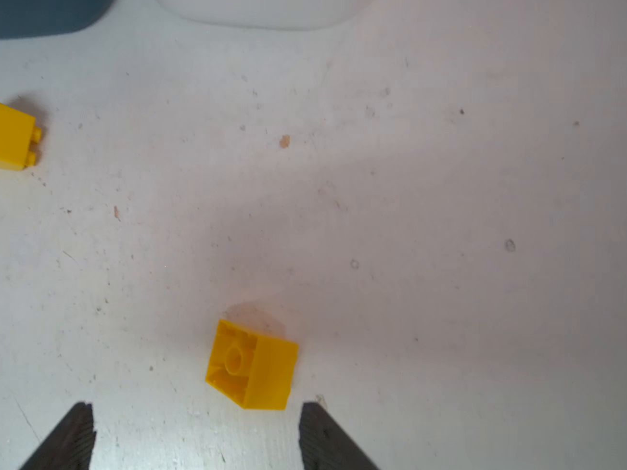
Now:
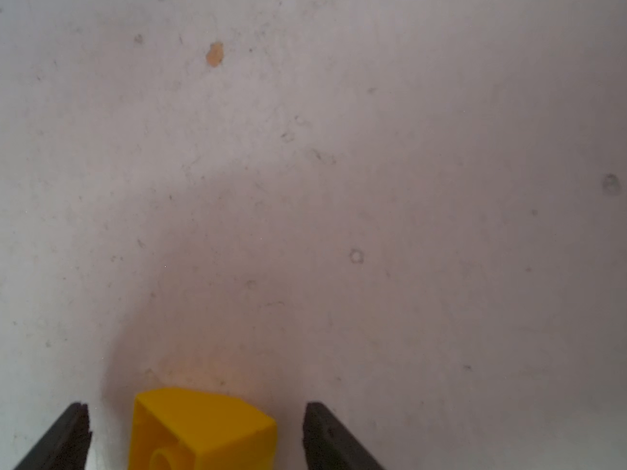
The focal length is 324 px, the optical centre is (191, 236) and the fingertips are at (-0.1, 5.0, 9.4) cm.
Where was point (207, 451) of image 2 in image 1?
[264, 336]
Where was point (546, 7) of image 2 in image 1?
[477, 142]
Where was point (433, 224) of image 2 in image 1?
[401, 253]
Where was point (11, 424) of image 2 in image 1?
[140, 330]
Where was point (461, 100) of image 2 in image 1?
[424, 185]
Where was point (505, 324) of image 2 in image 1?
[440, 316]
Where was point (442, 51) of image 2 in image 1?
[415, 157]
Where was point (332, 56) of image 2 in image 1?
[351, 151]
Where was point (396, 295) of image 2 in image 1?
[376, 290]
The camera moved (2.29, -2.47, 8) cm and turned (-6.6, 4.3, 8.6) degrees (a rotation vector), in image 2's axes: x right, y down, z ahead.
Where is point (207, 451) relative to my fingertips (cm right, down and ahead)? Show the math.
In image 1: (264, 336)
Lens distortion: small
Corrected for the turn = (264, 336) rotated by (6.6, -4.3, -8.6) degrees = (248, 286)
Shift in y = 286 - 451 = -165 px
Pixels from centre = 286 - 236 = 50 px
Depth = (focal length * move down - pixels from centre * move ahead) / shift = (324 * (-2.47) - 50 * 8) / (-165) = (-800.28 - 400) / (-165) = -1200.28 / (-165) = 7.3 cm
Right of the camera ~ 0.4 cm
Down from the camera ~ 4.5 cm
From the fingertips = (right, down, depth) - fingertips = (0.4, 4.5, 7.3) - (-0.1, 5.0, 9.4) = (0.5, -0.5, -2.1) cm
Between the fingers? maybe
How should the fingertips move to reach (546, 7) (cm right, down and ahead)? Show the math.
In image 1: (477, 142)
Lens distortion: small
Corrected for the turn = (477, 142) rotated by (6.6, -4.3, -8.6) degrees = (429, 67)
Shift in x = 429 - 546 = -117 px
Pixels from centre = 429 - 191 = 238 px
Depth = (focal length * move right - pixels from centre * move ahead) / shift = (324 * 2.29 - 238 * 8) / (-117) = (741.96 - 1904) / (-117) = -1162.04 / (-117) = 9.9 cm
Right of the camera ~ 10.9 cm
Down from the camera ~ -6.6 cm
From the fingertips = (right, down, depth) - fingertips = (10.9, -6.6, 9.9) - (-0.1, 5.0, 9.4) = (11.0, -11.6, 0.5) cm
Between the fingers? no
